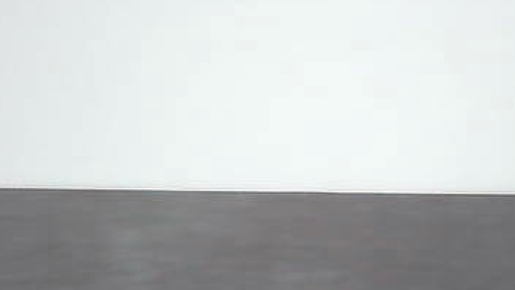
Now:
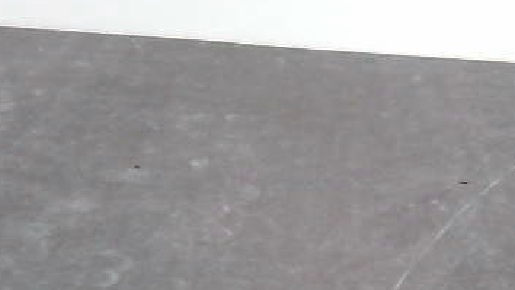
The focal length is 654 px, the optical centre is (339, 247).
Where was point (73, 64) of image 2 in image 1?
[200, 223]
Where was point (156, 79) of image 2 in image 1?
[265, 233]
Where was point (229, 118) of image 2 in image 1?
[324, 271]
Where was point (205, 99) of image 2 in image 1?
[305, 252]
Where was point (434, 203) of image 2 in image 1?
out of view
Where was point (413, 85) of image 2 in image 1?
[485, 226]
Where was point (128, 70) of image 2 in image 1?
[243, 226]
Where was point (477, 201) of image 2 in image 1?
out of view
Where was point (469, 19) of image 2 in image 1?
out of view
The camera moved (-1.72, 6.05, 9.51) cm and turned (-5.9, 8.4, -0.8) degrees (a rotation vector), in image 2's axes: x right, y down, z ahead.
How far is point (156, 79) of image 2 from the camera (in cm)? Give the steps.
Match in image 1: (265, 233)
Lens distortion: small
Without the rotation = (265, 233) rotated by (5.9, -8.4, 0.8) degrees = (165, 162)
Shift in y = 162 - 79 = 83 px
Pixels from centre = 162 - 247 = -85 px
Depth = (focal length × move down - pixels from centre × move ahead) / shift = (654 × 6.05 - (-85) × 9.51) / 83 = (3956.7 - (-808.35)) / 83 = 4765.05 / 83 = 57.4 cm
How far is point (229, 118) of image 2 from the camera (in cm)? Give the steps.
Match in image 1: (324, 271)
Lens distortion: small
Without the rotation = (324, 271) rotated by (5.9, -8.4, 0.8) degrees = (227, 202)
Shift in y = 202 - 118 = 84 px
Pixels from centre = 202 - 247 = -45 px
Depth = (focal length × move down - pixels from centre × move ahead) / shift = (654 × 6.05 - (-45) × 9.51) / 84 = (3956.7 - (-427.95)) / 84 = 4384.65 / 84 = 52.2 cm
